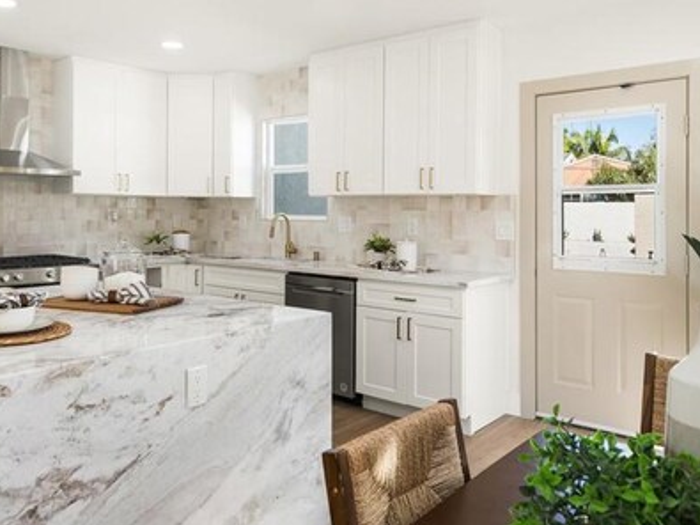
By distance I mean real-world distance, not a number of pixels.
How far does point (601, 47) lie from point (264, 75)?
279 centimetres

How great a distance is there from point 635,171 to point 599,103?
0.45 metres

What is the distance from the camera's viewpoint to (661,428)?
190 centimetres

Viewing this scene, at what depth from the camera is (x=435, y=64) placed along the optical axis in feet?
13.5

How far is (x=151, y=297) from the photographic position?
92.0 inches

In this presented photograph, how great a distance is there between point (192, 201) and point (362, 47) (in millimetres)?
2446

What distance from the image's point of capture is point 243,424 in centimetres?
211

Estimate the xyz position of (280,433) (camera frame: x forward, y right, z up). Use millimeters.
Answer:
(2252, -247, -595)

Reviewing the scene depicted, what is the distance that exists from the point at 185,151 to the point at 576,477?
4945mm

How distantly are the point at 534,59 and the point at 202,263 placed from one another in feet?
9.46

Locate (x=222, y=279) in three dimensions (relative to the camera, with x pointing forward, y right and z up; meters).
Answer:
(5.02, -1.03, -0.13)

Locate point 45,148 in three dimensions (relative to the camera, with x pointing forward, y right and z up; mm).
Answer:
(4810, -2439, 912)

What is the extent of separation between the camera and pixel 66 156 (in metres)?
4.67

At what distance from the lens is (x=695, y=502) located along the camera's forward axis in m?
0.83

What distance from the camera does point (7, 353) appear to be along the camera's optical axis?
1623 millimetres

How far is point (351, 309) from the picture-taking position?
428 centimetres

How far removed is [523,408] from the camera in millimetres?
4321

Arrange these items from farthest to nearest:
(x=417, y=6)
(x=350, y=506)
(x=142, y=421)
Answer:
(x=417, y=6) → (x=142, y=421) → (x=350, y=506)

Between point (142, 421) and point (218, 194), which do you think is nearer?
point (142, 421)

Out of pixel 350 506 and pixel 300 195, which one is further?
pixel 300 195

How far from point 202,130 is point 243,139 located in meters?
0.36

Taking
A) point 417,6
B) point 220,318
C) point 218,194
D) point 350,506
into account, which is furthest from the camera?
point 218,194

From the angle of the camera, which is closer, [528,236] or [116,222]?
[528,236]
